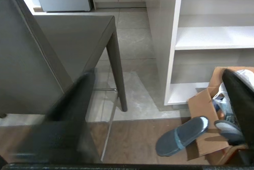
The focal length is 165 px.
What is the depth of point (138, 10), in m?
2.073
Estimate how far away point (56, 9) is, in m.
2.022
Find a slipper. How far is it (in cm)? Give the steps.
Position in the image: (181, 137)
Endpoints: (177, 127), (187, 145)
Size in pixels = sqrt((187 - 177)**2 + (145 - 127)**2) = 21 px
Physical size ~ 8.9 cm
Distance = focal length * physical size / size in pixels = 165 * 8.9 / 21 = 69.9 cm
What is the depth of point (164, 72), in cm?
79.5
